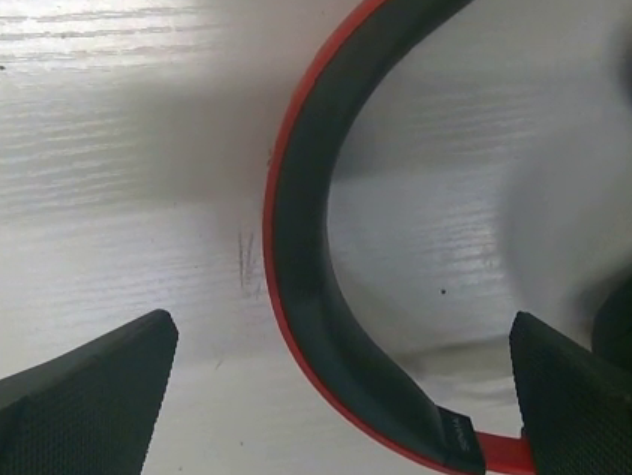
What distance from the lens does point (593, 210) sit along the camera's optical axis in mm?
205

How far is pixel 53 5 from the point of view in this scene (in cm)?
16.5

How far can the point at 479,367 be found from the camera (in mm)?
225

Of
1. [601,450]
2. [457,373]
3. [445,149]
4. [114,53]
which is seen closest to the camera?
[601,450]

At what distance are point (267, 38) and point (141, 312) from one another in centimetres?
9.8

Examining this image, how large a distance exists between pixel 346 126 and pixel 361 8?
0.04m

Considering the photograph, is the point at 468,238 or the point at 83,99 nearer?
the point at 83,99

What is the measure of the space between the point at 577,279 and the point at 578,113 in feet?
0.21

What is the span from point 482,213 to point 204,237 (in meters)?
0.09

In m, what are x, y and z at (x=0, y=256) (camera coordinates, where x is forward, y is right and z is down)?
(0.188, -0.097, 0.006)

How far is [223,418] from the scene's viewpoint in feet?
0.72

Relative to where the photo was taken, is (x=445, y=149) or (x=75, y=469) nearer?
(x=75, y=469)

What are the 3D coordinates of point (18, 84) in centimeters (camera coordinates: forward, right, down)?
(17.1, -8.2, -4.2)

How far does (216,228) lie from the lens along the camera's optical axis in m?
0.19

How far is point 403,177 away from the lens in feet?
0.63

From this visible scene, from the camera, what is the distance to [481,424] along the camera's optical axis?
23.5cm

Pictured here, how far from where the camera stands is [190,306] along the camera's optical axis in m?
0.20

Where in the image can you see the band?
[307,267]
